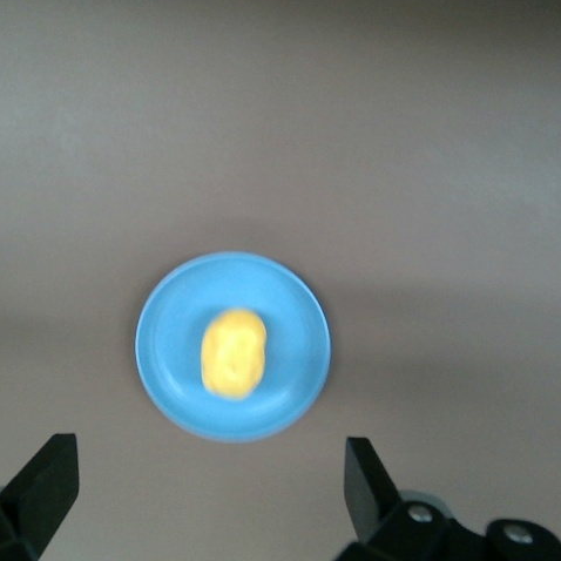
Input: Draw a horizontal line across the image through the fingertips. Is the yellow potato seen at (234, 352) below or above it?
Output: above
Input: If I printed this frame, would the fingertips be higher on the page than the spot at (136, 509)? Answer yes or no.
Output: yes
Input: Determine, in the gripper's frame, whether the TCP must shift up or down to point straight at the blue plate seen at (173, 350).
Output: down
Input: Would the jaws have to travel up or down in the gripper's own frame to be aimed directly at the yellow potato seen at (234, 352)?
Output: down
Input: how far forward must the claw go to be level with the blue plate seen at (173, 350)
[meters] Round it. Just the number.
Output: 0.31
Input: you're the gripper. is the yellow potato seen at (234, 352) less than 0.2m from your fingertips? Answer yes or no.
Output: no
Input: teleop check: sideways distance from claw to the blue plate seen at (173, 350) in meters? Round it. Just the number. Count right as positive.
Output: -0.06
